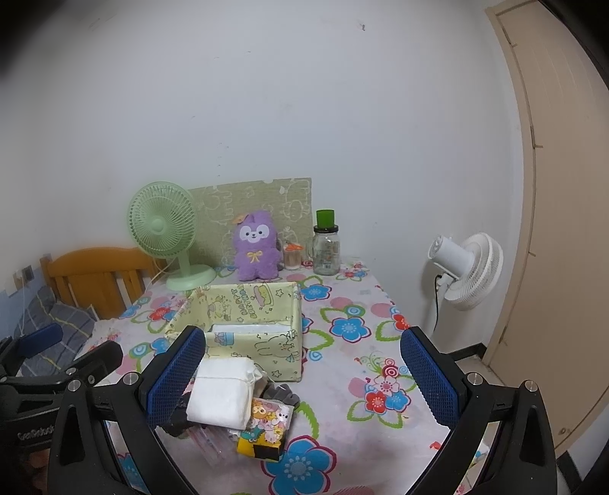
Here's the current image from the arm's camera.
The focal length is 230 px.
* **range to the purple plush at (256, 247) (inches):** 26.5
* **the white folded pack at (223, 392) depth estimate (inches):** 8.5
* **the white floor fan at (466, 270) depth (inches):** 25.6
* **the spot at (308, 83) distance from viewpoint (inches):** 24.2
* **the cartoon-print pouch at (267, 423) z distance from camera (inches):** 8.3
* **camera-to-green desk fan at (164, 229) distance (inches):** 20.8
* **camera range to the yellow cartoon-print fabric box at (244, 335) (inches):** 11.2
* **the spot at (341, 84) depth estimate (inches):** 24.4
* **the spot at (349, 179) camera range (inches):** 29.1
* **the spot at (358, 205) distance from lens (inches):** 30.3
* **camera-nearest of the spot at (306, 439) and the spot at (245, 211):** spot at (306, 439)
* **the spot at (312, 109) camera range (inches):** 25.7
